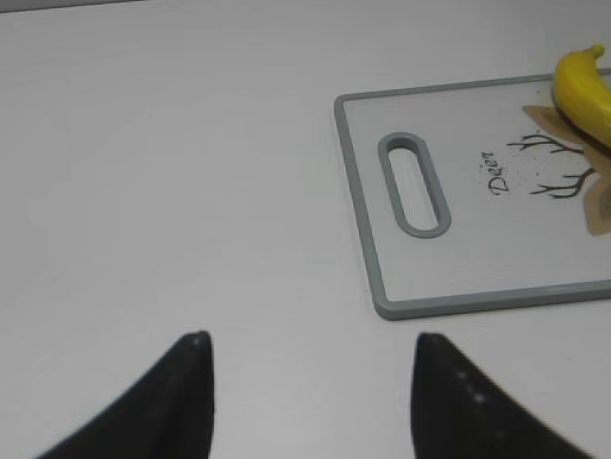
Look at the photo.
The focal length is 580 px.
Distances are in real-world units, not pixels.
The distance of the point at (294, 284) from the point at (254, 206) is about 8.0 centimetres.
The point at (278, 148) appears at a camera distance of 49.3 centimetres.
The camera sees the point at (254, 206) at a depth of 45.3 centimetres.
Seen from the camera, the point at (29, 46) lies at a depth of 60.3 centimetres.
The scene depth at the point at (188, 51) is 58.7 centimetres.
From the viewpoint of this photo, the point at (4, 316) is 40.0 centimetres away.
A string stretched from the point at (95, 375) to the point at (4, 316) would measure 8.5 centimetres.
